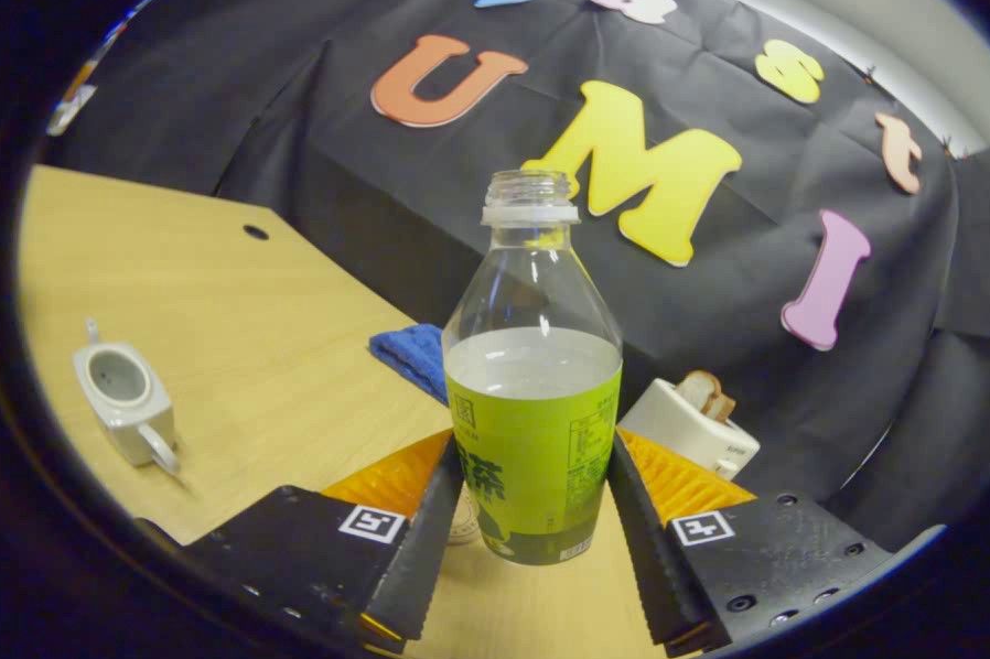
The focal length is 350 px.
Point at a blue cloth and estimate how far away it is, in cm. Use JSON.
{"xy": [409, 358], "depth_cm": 41.0}
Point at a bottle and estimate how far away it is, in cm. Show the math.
Location: (531, 338)
Endpoints: (444, 367), (621, 367)
Span in pixels = 621 - 444 = 177 px
Physical span ~ 5.6 cm
Depth = focal length * physical span / span in pixels = 350 * 5.6 / 177 = 11.1 cm
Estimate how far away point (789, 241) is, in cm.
56.7
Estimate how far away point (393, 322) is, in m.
0.567
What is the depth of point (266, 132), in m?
0.695
